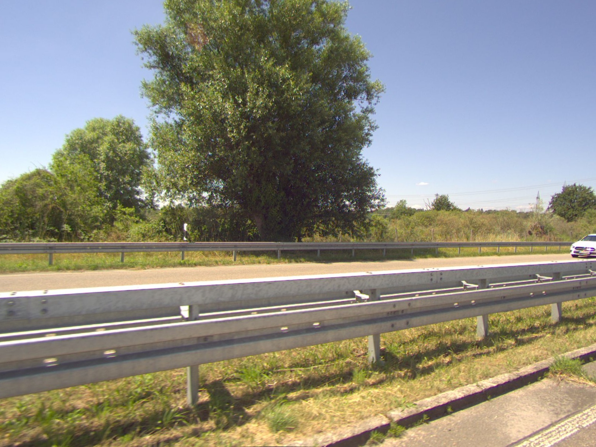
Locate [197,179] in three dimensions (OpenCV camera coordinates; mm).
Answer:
(-4604, -1940, 16588)

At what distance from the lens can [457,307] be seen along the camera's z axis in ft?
14.1

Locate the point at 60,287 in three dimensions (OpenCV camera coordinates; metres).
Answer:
(-5.11, 1.33, 7.66)

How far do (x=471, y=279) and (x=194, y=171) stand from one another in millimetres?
12869

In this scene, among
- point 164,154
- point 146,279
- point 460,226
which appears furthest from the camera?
point 460,226

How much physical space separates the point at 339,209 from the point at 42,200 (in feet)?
44.7

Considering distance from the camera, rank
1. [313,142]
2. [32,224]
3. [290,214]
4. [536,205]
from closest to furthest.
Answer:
[32,224] < [313,142] < [290,214] < [536,205]

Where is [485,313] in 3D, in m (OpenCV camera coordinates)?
(2.72, 1.26, 5.47)

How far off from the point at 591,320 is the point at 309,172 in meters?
13.9

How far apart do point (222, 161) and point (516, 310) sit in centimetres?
1478

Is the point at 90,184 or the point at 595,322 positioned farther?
the point at 90,184

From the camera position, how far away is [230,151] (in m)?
15.2

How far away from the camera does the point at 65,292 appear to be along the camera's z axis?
7.19m

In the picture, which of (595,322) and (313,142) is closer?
(595,322)

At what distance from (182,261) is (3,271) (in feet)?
16.1

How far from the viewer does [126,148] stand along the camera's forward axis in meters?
29.0

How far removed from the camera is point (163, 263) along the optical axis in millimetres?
11970

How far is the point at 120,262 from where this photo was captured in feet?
37.1

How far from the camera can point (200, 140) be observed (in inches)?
595

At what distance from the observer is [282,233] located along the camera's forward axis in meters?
19.1

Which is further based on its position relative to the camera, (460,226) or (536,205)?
(536,205)

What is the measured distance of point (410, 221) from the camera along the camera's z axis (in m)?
36.3

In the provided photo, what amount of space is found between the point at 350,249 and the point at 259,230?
15.2 ft
